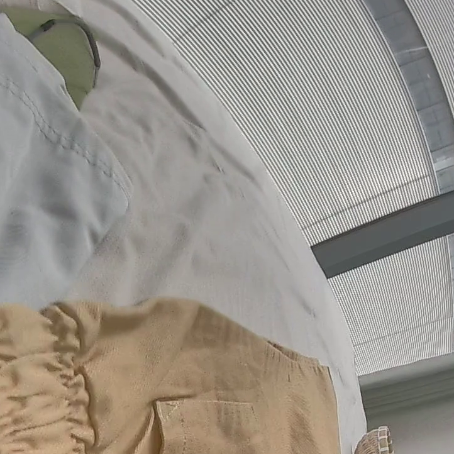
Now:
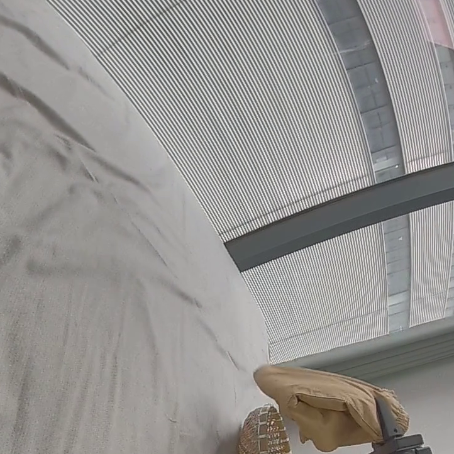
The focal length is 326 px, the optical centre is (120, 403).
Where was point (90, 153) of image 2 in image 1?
[213, 141]
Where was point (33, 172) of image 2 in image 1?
[172, 154]
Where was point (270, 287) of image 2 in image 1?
[356, 295]
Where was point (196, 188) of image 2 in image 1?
[282, 189]
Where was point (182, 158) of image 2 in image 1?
[268, 158]
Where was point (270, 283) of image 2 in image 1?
[357, 290]
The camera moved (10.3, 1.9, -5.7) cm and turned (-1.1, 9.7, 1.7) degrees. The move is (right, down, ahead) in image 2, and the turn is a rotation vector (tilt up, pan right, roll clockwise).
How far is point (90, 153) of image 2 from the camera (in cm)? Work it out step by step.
Match in image 1: (213, 141)
Lens distortion: too large to triangulate
Depth by eye ≈ 44.1 cm
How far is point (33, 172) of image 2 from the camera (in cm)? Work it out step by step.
Match in image 1: (172, 154)
Lens distortion: too large to triangulate
Depth by eye ≈ 33.0 cm
